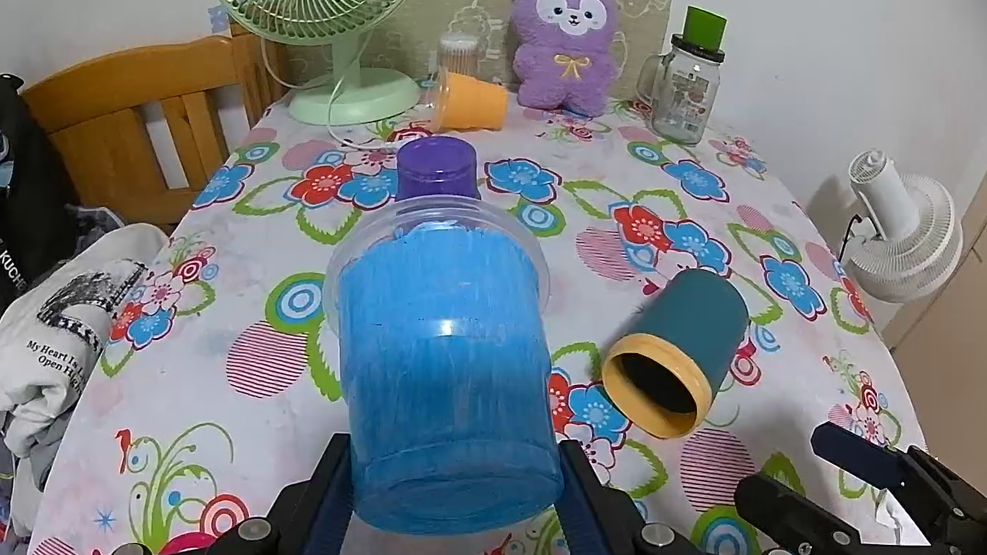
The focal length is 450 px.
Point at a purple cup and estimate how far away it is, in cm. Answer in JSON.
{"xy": [437, 163], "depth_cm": 27.5}
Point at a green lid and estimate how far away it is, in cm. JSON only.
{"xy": [702, 25], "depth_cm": 38.1}
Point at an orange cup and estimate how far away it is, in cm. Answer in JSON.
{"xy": [465, 100], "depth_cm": 43.0}
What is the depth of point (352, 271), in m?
0.12
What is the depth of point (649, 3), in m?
0.47
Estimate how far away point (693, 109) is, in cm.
45.6
